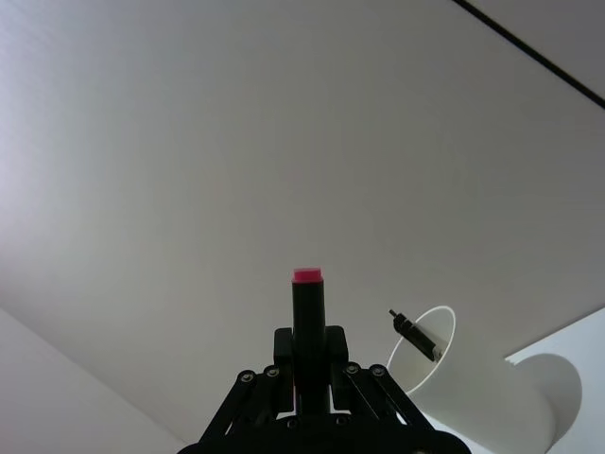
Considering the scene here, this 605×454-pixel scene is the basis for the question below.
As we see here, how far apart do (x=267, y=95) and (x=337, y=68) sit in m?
0.07

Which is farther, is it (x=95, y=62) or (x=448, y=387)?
(x=95, y=62)

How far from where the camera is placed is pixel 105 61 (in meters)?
0.37

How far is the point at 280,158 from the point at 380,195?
0.334ft

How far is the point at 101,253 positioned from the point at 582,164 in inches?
23.35

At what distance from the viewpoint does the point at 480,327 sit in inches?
15.02

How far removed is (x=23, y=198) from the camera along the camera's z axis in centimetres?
55.8

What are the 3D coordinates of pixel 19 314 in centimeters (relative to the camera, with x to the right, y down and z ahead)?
(-63.7, 19.9, 83.8)

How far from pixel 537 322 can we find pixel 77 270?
66.0 centimetres

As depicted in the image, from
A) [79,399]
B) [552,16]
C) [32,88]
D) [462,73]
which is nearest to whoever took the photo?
[552,16]

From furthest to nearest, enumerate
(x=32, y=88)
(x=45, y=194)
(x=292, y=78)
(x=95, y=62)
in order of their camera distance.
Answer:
(x=45, y=194)
(x=32, y=88)
(x=95, y=62)
(x=292, y=78)

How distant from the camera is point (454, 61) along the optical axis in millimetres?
262

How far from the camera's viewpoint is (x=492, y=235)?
32.3 cm

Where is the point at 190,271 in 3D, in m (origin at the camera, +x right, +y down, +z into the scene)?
(-0.150, 0.061, 0.511)

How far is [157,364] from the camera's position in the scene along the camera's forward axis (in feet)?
2.34

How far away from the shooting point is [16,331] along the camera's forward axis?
78.6 centimetres

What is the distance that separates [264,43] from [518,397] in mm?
340

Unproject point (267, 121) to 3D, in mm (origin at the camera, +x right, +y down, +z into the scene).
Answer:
(-29, -97, 343)

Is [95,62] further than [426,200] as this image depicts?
Yes

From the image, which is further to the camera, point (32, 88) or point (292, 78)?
point (32, 88)

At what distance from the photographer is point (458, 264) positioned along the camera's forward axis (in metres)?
0.35

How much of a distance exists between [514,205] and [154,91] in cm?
34.8

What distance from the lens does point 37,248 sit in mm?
628
